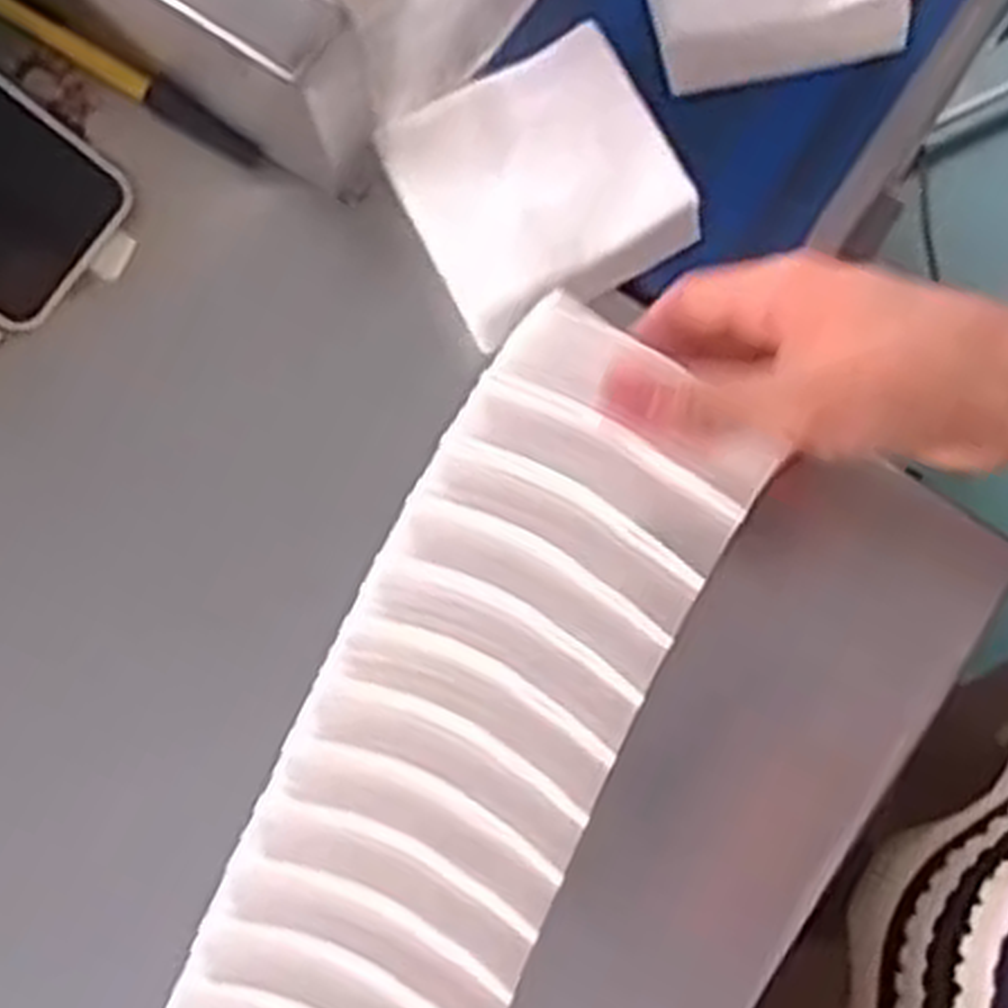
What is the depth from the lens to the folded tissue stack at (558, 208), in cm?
52.6
